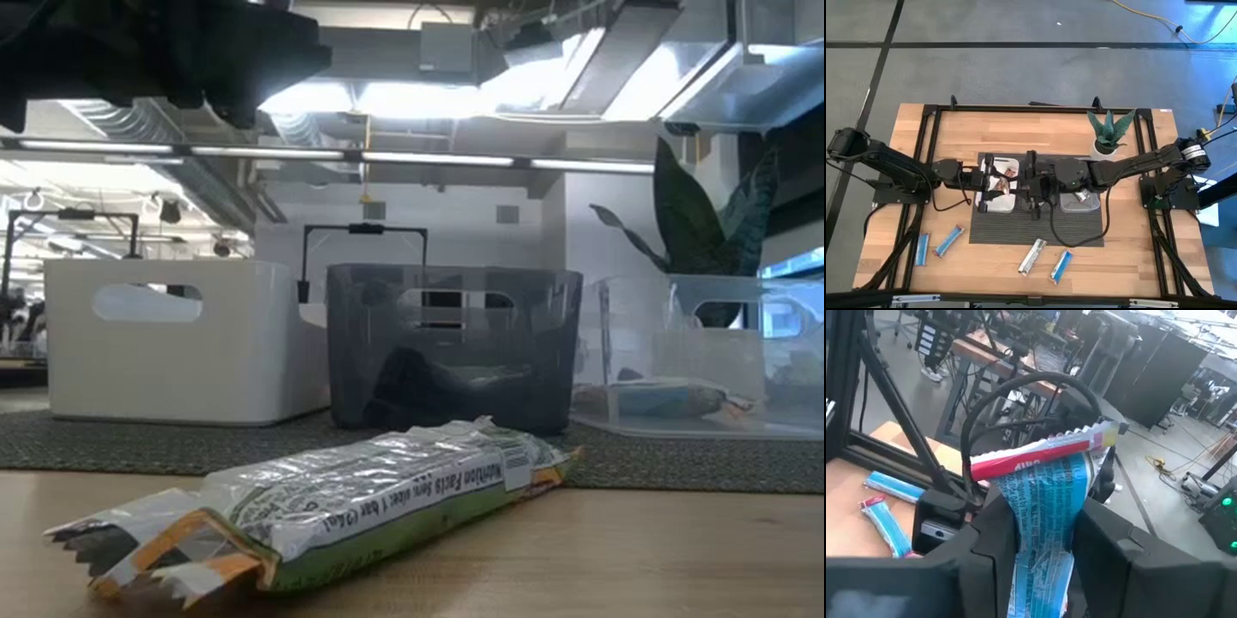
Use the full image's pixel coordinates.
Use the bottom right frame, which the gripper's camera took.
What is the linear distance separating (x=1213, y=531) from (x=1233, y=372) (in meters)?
2.92

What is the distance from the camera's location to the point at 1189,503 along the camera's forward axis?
150.09 inches

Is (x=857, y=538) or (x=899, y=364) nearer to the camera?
(x=857, y=538)

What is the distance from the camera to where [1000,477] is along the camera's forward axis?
0.09 meters

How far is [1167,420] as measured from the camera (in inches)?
215.53

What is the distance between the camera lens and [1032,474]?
8.6cm

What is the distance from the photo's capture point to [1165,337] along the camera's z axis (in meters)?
4.60

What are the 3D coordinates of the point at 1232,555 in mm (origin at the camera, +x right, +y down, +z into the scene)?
(2169, 988, 3103)

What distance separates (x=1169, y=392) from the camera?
5.00 meters

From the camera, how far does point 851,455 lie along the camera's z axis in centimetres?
49.4

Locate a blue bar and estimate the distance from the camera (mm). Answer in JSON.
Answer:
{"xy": [1043, 523], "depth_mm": 91}

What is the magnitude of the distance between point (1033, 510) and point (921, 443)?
1.389 ft

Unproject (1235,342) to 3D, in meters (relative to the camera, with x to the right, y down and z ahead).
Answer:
(3.124, -1.870, 4.408)

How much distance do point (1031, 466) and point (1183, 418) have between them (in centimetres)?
602.8

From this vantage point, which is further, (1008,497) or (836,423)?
(836,423)

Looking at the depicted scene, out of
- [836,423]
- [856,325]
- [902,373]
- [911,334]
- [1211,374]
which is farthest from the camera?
[1211,374]

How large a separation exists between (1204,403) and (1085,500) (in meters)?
5.84

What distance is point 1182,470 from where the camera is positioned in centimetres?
466.9
